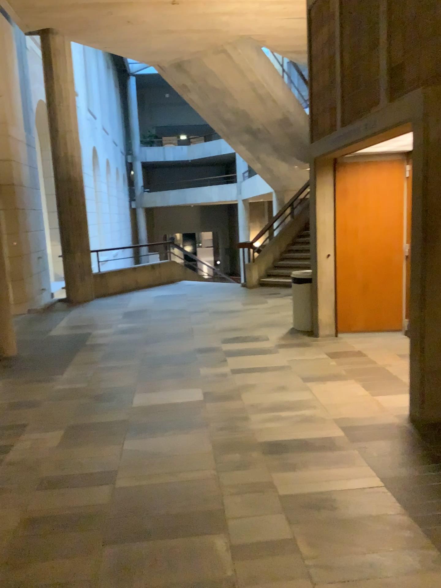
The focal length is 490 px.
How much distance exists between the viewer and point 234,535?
92.4 inches

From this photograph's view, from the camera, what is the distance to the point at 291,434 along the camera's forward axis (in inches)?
133

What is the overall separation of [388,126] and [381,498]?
2.58m

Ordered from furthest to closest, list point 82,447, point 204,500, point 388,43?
1. point 388,43
2. point 82,447
3. point 204,500

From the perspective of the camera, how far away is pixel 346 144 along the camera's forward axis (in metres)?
4.50

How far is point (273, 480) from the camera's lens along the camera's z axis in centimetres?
280

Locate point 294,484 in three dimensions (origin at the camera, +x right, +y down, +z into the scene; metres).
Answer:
(0.42, 1.10, 2.74)

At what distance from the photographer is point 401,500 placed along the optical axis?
2.55 meters

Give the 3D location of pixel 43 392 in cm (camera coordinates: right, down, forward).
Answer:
(-157, 94, 437)

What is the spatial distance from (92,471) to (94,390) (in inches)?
57.4

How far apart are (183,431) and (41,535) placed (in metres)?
1.25

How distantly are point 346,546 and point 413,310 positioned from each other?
174cm

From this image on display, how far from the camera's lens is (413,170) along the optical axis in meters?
3.25

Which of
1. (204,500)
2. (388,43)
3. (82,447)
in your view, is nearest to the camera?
(204,500)

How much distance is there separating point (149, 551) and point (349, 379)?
2633 millimetres

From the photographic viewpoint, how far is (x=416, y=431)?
10.9ft

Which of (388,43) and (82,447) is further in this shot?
(388,43)

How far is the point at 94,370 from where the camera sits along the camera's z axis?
16.3ft

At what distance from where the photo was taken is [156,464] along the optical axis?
9.93ft

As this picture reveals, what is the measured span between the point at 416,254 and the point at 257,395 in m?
1.71

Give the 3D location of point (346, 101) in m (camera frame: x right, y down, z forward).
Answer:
(1.28, -1.87, 4.92)
